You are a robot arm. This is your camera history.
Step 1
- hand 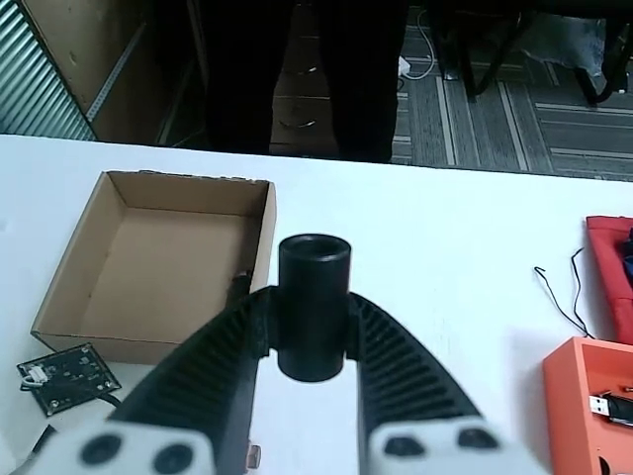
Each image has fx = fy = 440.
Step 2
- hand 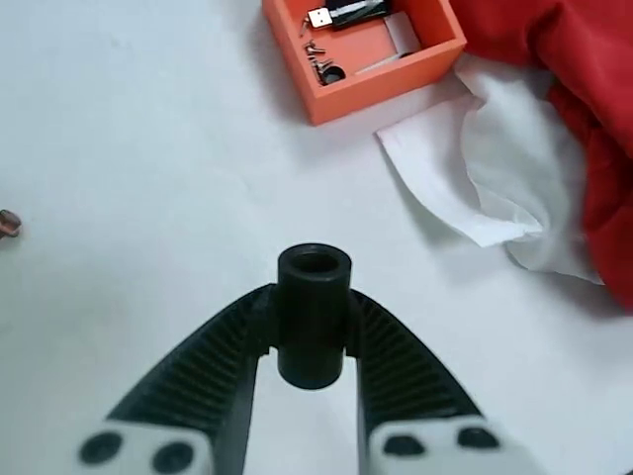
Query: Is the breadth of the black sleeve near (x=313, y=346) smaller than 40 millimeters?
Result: Yep
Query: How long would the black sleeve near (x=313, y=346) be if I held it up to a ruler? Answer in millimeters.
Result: 46
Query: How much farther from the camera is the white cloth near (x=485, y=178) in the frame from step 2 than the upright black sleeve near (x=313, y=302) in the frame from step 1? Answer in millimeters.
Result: 151
